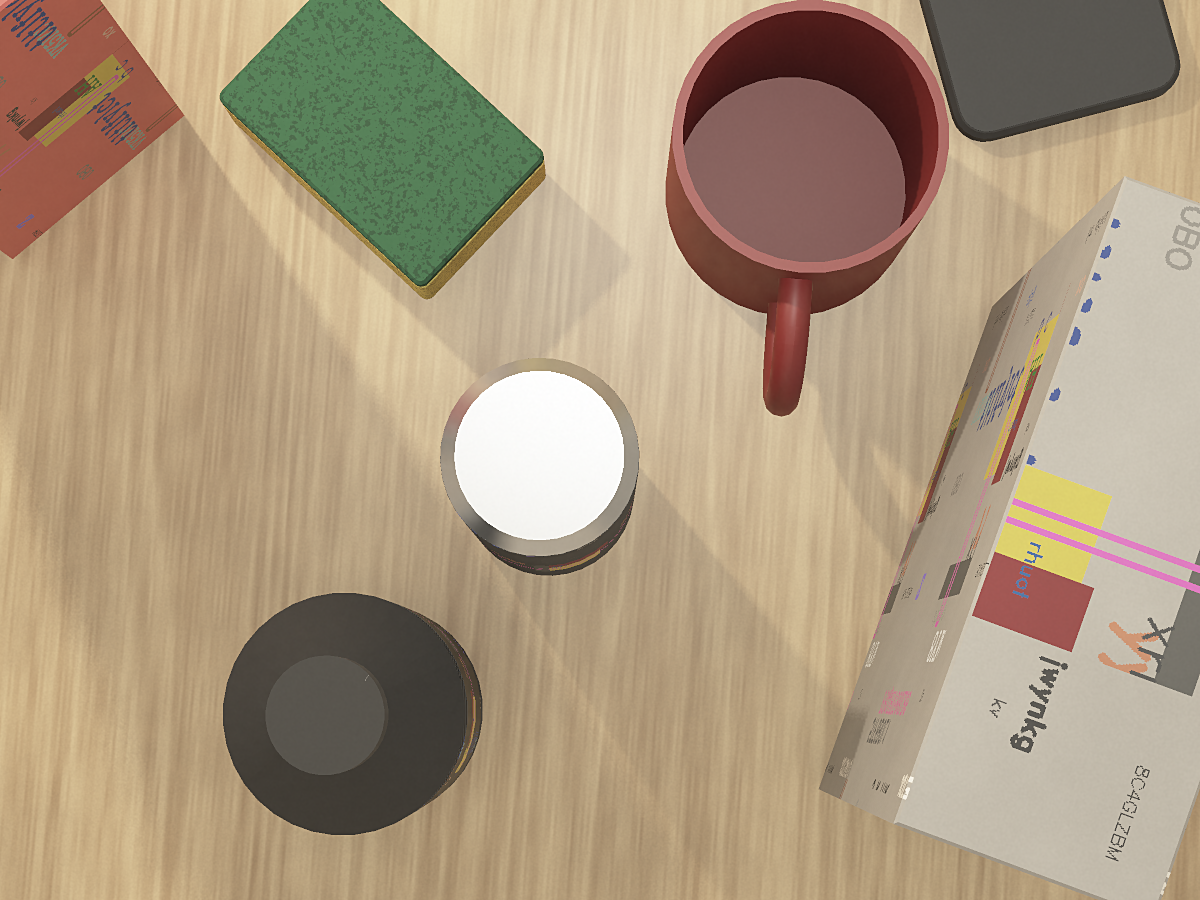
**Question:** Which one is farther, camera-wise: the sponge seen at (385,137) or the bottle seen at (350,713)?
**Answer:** The sponge is farther.

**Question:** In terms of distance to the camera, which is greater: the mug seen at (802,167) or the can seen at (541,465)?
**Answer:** The mug is the more distant one.

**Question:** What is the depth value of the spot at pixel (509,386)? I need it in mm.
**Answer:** Maybe 733mm.

